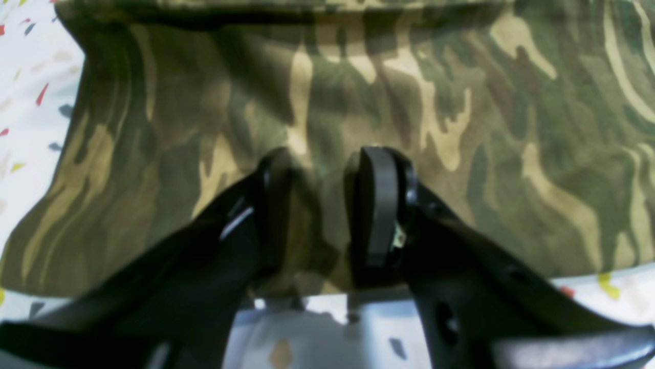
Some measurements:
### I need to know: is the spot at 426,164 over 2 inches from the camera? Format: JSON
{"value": true}

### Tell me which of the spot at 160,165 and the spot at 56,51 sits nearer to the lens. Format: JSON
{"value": "spot at 160,165"}

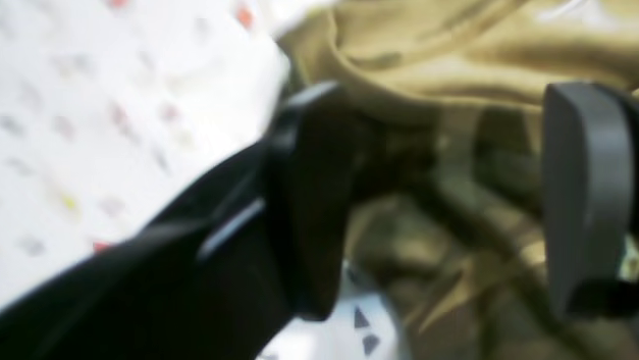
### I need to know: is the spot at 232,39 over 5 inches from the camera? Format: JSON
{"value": true}

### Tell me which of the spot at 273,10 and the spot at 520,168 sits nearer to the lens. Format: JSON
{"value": "spot at 520,168"}

